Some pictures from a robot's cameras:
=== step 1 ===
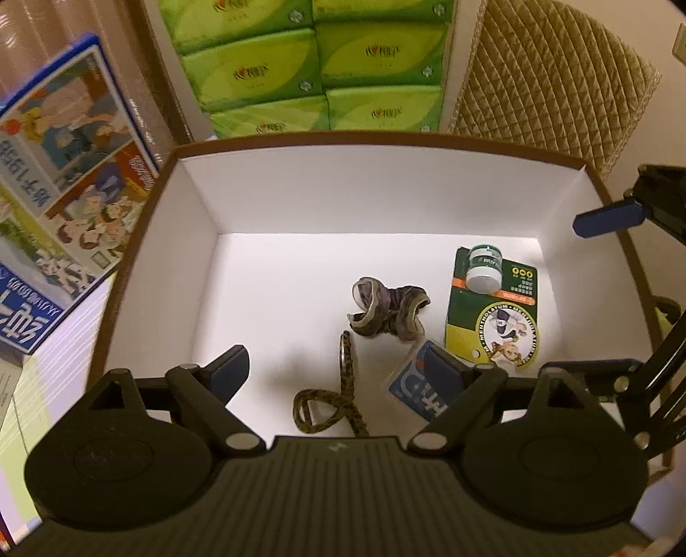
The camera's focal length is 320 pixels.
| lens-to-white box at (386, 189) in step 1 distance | 25 cm |
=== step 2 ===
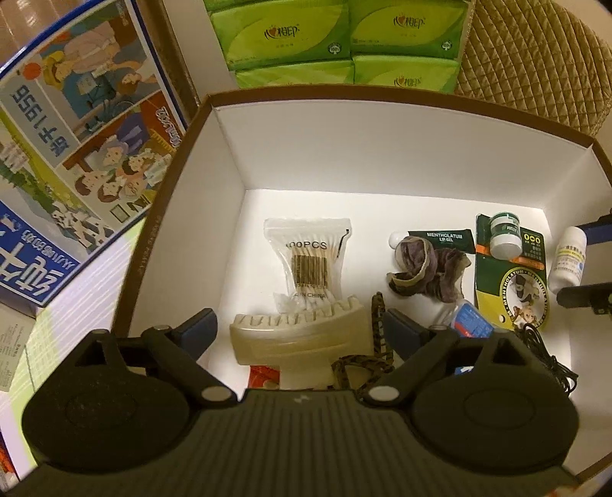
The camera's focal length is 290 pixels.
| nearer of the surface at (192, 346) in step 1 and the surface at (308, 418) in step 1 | the surface at (308, 418) in step 1 |
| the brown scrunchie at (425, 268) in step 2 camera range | 17 cm |
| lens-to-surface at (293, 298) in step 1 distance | 28 cm |
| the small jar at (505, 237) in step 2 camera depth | 20 cm |
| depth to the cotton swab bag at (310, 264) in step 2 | 21 cm |
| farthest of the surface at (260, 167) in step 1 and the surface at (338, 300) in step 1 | the surface at (338, 300) in step 1 |
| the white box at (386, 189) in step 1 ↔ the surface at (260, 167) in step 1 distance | 10 cm |
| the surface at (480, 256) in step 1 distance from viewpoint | 25 cm |
